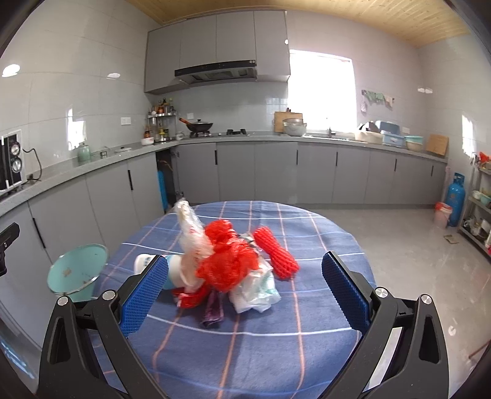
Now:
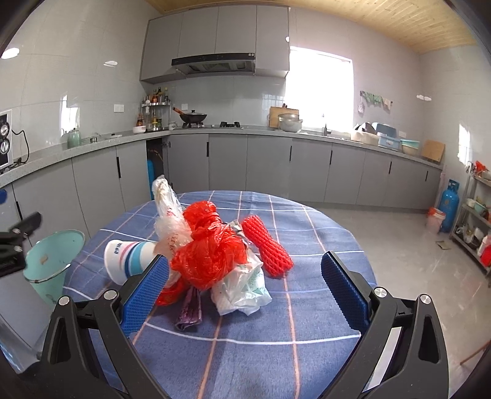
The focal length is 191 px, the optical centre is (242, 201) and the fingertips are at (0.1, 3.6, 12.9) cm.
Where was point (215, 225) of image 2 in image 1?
[233, 240]
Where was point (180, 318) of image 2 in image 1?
[205, 317]
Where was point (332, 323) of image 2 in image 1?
[332, 317]
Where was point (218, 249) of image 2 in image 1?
[235, 259]
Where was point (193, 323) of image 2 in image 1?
[216, 320]
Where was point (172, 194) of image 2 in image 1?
[193, 213]
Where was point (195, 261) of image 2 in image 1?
[218, 270]
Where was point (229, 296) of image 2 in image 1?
[245, 297]
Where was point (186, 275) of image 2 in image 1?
[210, 281]
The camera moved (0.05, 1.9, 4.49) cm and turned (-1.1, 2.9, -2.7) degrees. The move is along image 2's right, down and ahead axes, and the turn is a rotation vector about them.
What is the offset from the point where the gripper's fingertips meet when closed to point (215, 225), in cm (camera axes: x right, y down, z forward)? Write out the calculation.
Same point in image 1: (233, 240)
Lens distortion: small
Without the rotation = (233, 240) rotated by (1.1, -2.9, 2.7) degrees = (222, 236)
Shift in y = 236 − 225 = 11 px
Pixels from centre = 236 − 201 = 35 px
Depth = (focal length × move down − pixels from centre × move ahead) ÷ shift = (191 × 1.9 − 35 × 4.49) ÷ 11 = (362.9 − 157.15) ÷ 11 = 205.75 ÷ 11 = 18.7 cm
Right of the camera = (x − centre x) × depth ÷ focal length = (215 − 242) × 18.7 ÷ 191 = -2.6 cm
Down from the camera = (y − centre y) × depth ÷ focal length = (225 − 201) × 18.7 ÷ 191 = 2.3 cm
From the fingertips = (right, down, depth) − fingertips = (-2.6, 2.3, 18.7) − (0.1, 3.6, 12.9) = (-2.7, -1.3, 5.8) cm
Between the fingers? no
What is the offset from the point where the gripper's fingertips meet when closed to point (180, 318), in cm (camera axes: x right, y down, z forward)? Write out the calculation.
Same point in image 1: (205, 317)
Lens distortion: too large to triangulate
Depth by eye ≈ 17.3 cm
Right of the camera ≈ -6.9 cm
Down from the camera ≈ 12.9 cm
From the fingertips = (right, down, depth) − fingertips = (-6.9, 12.9, 17.3) − (0.1, 3.6, 12.9) = (-7.0, 9.3, 4.4) cm
Between the fingers? no
